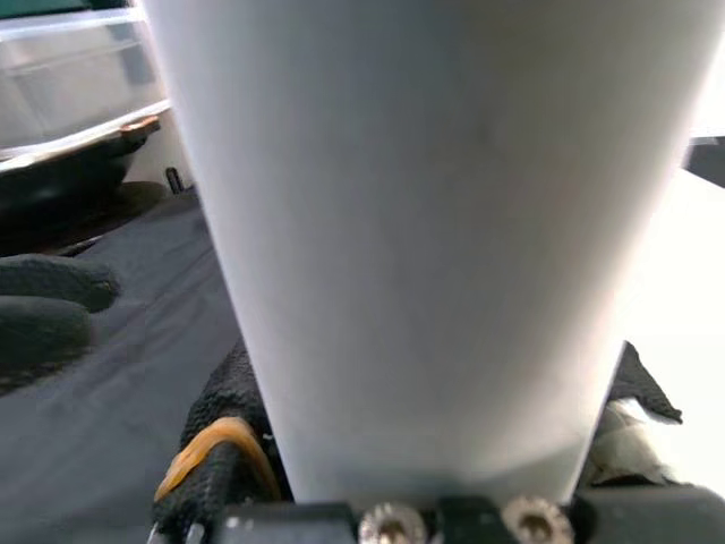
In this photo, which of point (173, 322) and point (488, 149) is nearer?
point (488, 149)

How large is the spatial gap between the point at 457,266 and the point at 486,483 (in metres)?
0.035

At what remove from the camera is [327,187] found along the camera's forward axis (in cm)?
4.4

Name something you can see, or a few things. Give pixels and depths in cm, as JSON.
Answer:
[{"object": "leg", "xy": [429, 227], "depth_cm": 4.4}]

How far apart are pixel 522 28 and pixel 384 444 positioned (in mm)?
50

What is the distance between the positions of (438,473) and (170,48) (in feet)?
0.198

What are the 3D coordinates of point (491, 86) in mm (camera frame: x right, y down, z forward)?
(11, -15, 38)

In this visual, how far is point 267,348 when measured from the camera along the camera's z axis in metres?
0.061

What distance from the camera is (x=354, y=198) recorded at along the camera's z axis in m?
0.044

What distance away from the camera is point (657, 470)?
0.213 ft

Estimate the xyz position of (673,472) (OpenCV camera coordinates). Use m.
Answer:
(0.044, 0.029, 0.064)

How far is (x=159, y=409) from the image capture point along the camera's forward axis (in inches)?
11.23

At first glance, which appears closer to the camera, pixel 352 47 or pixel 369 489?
pixel 352 47

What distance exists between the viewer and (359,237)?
0.151 ft

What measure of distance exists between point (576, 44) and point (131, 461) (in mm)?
289

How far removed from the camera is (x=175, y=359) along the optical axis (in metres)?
0.329

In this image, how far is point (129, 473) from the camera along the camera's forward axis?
246 millimetres

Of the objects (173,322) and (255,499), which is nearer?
(255,499)
